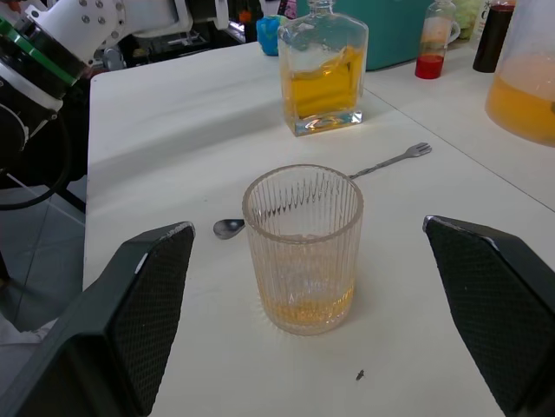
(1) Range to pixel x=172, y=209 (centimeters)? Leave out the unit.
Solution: 33.2
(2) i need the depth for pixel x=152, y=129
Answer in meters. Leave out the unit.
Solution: 0.456
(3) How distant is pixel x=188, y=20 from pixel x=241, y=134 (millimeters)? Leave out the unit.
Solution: 145
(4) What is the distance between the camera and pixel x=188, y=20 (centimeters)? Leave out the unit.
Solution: 32.5
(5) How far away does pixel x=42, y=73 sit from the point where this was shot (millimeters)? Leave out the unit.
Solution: 284
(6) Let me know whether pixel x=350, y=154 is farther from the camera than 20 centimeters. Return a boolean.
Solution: true
